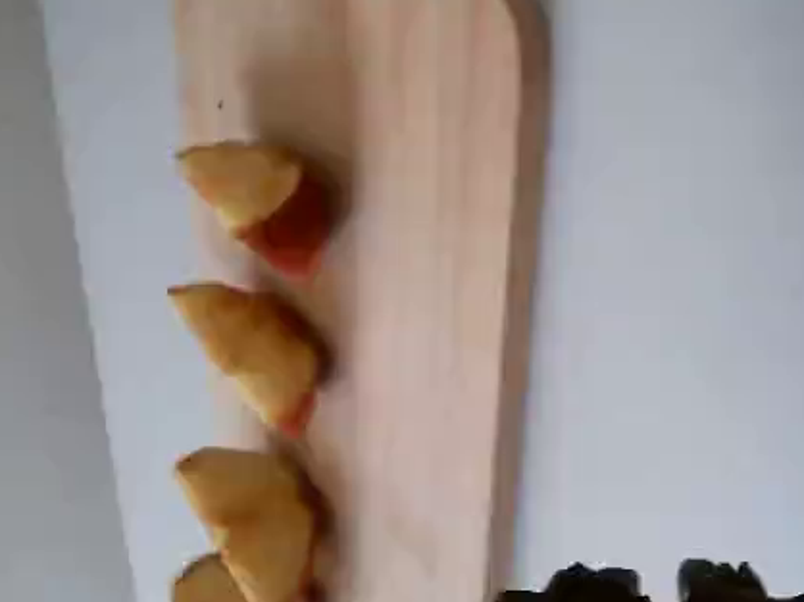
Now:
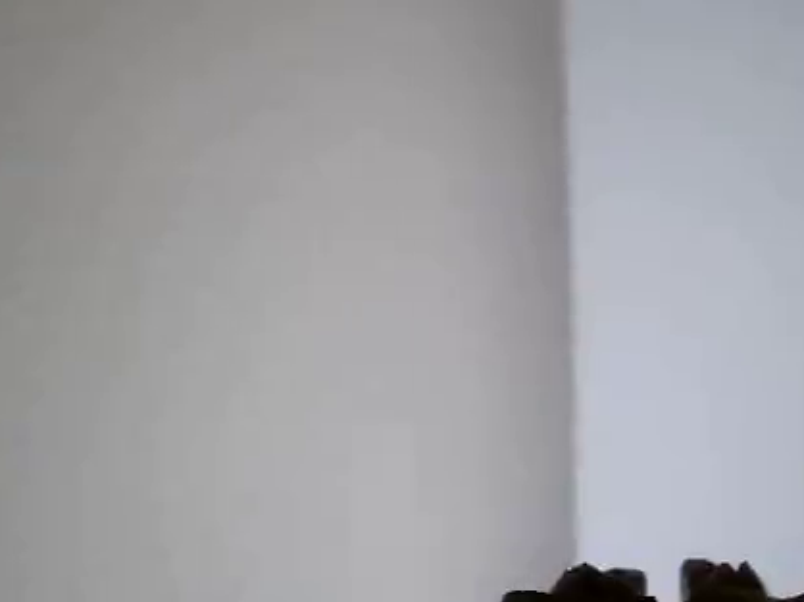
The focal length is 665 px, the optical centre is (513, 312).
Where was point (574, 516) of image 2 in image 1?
[72, 234]
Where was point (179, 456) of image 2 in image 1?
out of view
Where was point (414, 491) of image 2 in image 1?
out of view
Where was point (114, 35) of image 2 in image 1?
out of view
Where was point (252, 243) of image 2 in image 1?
out of view
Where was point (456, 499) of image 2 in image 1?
out of view
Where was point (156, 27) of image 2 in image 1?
out of view
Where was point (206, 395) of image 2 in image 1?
out of view
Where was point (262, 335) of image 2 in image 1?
out of view
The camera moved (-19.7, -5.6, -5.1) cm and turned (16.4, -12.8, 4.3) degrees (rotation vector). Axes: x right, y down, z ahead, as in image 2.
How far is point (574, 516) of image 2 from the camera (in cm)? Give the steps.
Same point in image 1: (72, 234)
Lens distortion: small
Corrected for the turn = (72, 234) rotated by (-16.4, 12.8, -4.3) degrees = (260, 450)
Disparity in x = 260 - 574 = -314 px
Pixels from centre = 260 - 513 = -253 px
Depth = (focal length × move right - pixels from centre × move ahead) / disparity = (665 × (-19.7) - (-253) × (-5.1)) / (-314) = (-13100.5 - 1290.3) / (-314) = -14390.8 / (-314) = 45.8 cm
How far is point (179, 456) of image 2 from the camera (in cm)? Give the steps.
Same point in image 1: out of view, so can't triangulate
Depth ≈ 35.8 cm
